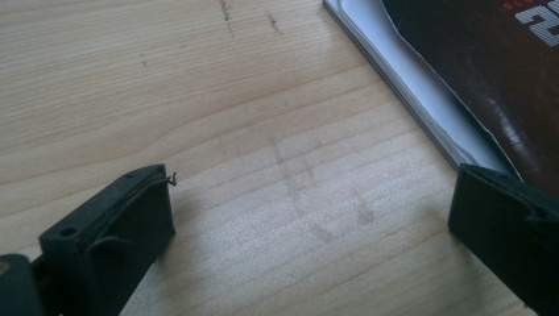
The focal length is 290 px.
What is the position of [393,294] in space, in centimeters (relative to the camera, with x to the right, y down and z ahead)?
(3.5, 4.2, 8.8)

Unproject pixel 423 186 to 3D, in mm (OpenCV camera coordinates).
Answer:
(52, 10, 103)

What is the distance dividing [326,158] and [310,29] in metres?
0.069

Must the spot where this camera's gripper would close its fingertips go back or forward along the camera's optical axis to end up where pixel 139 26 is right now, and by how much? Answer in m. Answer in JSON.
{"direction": "forward", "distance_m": 0.026}

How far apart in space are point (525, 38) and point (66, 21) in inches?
8.47

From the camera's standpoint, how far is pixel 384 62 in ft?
0.410

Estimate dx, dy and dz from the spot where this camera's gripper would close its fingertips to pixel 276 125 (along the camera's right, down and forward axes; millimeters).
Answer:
(-11, -20, 1)

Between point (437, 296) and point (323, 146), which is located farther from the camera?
point (323, 146)

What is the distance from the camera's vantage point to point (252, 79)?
0.125 metres

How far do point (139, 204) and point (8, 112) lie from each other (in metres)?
0.097

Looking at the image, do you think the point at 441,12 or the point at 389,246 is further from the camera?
the point at 441,12

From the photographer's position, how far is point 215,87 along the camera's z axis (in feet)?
0.403

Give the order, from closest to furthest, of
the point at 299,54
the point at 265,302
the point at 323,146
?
the point at 265,302 < the point at 323,146 < the point at 299,54

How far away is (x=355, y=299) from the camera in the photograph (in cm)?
8.7

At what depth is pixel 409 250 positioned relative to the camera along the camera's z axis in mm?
94

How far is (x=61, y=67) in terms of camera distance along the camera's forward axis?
128 millimetres

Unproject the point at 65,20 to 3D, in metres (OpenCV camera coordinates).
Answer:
(-0.107, -0.069, 0.141)

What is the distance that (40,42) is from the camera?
5.31 inches

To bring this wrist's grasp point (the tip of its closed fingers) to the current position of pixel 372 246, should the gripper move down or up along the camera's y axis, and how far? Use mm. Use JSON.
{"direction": "down", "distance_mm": 22}

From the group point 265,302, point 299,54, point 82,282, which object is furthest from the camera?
point 299,54

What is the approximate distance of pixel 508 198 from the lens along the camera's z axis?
0.066 meters

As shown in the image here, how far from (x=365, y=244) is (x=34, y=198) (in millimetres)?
118

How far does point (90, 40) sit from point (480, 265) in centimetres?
18.5

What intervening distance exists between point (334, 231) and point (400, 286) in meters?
0.026

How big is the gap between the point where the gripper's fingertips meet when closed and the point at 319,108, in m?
0.029

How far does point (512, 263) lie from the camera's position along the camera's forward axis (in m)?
0.067

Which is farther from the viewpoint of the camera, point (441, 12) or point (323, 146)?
point (441, 12)
